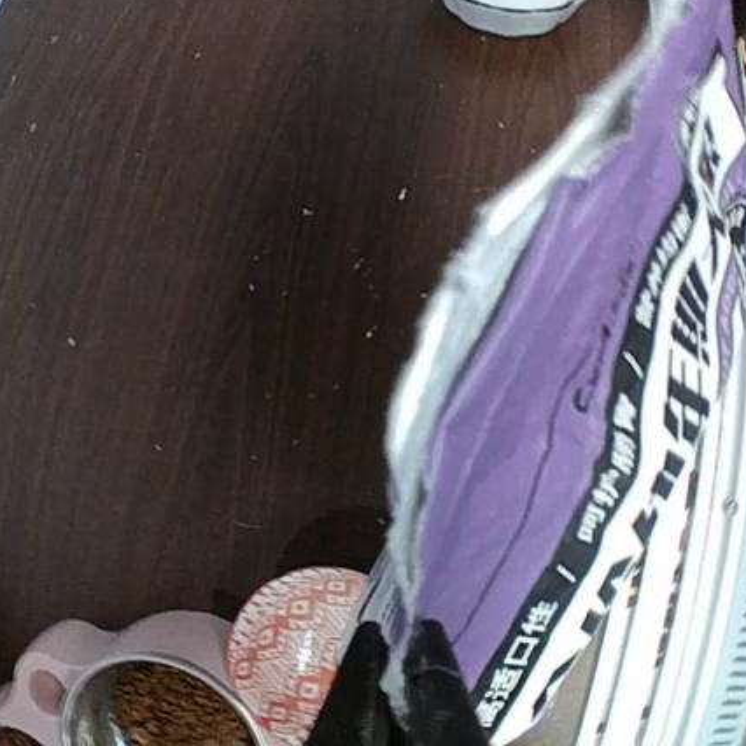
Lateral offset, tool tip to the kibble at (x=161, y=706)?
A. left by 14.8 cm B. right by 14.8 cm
A
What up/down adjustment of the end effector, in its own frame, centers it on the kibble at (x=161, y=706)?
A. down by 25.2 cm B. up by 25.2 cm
A
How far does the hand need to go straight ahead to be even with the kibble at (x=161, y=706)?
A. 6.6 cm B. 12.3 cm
B
